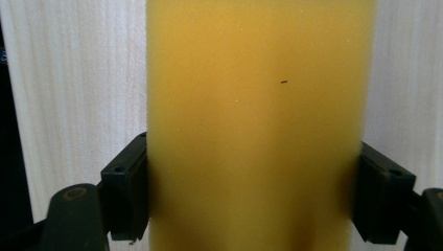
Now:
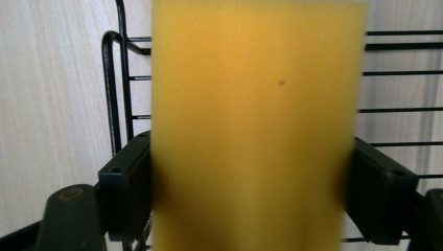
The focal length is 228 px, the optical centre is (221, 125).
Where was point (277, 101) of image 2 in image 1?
moved
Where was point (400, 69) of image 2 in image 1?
out of view
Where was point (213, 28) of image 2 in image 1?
moved
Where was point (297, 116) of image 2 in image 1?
moved
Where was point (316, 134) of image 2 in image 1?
moved
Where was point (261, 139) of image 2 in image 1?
moved
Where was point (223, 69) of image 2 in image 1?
moved
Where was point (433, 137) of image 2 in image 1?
out of view
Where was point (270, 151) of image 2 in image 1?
moved
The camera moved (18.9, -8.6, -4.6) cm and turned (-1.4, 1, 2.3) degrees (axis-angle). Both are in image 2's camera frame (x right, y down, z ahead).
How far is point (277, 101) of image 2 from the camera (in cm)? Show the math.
Match in image 1: it moved, so can't triangulate
Depth by eye ≈ 6.2 cm
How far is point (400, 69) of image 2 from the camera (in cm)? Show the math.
Match in image 1: out of view, so can't triangulate
Depth by eye ≈ 14.3 cm
